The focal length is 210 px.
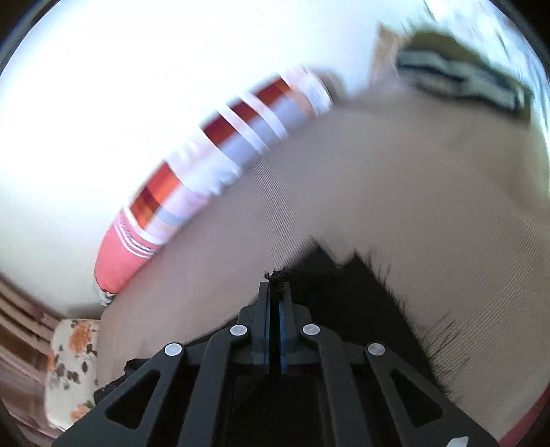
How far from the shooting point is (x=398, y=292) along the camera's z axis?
0.558 ft

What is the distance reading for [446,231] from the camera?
167 mm

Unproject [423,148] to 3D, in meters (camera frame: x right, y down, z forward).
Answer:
(0.214, -0.122, 0.231)

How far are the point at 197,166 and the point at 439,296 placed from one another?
1.519 feet

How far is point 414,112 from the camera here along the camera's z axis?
0.918ft

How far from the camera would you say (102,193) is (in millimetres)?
462

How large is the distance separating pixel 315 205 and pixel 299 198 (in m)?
0.036

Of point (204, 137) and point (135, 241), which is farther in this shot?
point (135, 241)

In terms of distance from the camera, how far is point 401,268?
0.181 m

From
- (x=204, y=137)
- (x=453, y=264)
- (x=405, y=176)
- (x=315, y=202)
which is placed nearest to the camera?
(x=453, y=264)

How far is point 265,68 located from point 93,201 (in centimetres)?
61.2

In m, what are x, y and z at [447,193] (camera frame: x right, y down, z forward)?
(0.201, -0.046, 0.182)

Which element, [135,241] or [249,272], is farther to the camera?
[135,241]

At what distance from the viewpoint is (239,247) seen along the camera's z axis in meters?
0.341

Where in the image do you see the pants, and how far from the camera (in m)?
[344, 303], 0.195 m

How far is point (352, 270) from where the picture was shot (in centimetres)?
21.1

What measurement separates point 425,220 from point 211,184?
1.383 ft

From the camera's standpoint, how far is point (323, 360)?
6.1 centimetres

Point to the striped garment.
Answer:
(461, 83)
